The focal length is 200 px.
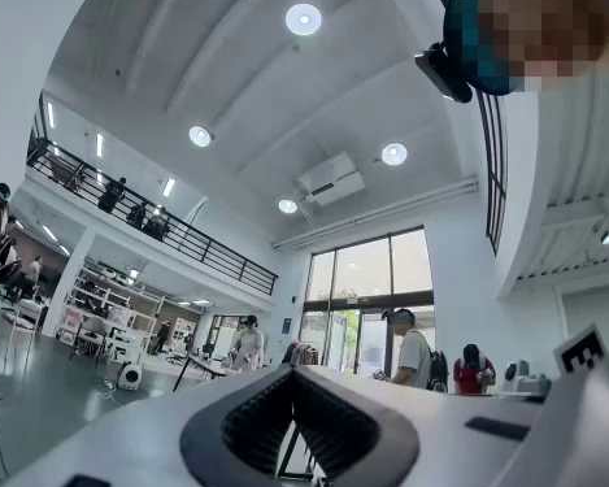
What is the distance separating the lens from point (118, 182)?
3542 millimetres

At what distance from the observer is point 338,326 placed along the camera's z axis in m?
4.409

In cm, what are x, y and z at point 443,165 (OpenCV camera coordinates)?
(348.7, -201.9, 430.6)

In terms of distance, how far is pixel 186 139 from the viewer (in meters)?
4.838

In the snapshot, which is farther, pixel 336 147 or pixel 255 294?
pixel 255 294

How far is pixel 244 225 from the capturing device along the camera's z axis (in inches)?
248.63

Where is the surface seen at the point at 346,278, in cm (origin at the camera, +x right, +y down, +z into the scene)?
(107.9, 89.4, 493.7)

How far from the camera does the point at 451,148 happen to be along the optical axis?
391.9cm

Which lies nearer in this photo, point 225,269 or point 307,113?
point 307,113

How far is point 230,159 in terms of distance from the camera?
541.2 centimetres

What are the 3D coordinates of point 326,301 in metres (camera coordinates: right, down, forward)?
(0.582, 1.501, 4.873)

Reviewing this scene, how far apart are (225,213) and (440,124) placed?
6.243 m

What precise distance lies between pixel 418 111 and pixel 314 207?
3.690m

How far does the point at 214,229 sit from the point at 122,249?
8.735 feet

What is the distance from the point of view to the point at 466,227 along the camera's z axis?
3.518 meters

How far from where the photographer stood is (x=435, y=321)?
3.081 m

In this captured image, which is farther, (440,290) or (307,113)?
(307,113)

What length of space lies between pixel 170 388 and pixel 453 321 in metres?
5.208

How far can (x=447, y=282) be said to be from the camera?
3.301 metres

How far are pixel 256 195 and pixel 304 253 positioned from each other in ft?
8.165

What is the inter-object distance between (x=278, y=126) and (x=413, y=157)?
338.5 centimetres
